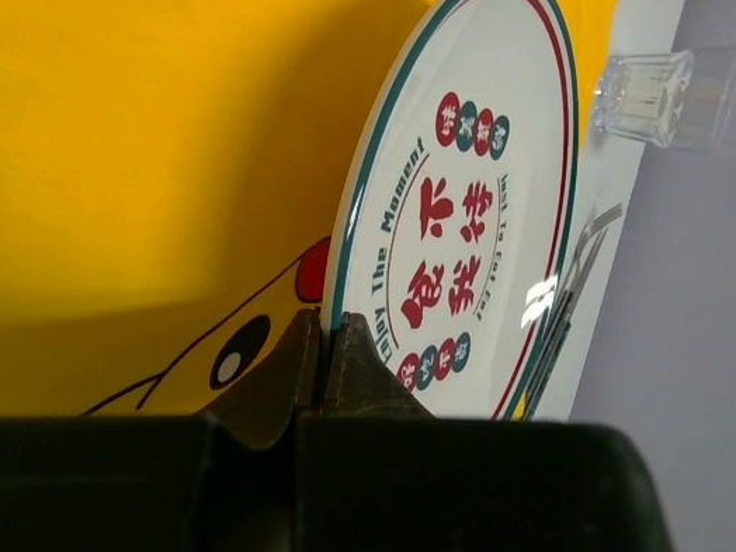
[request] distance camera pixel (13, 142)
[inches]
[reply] 4.4 in
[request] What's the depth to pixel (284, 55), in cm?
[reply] 16.2 cm
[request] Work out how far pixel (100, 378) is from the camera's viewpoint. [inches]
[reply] 5.6 in
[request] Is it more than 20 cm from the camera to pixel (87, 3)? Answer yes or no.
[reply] no
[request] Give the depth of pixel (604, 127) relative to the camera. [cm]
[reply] 47.4 cm
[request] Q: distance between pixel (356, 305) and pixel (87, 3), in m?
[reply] 0.102 m
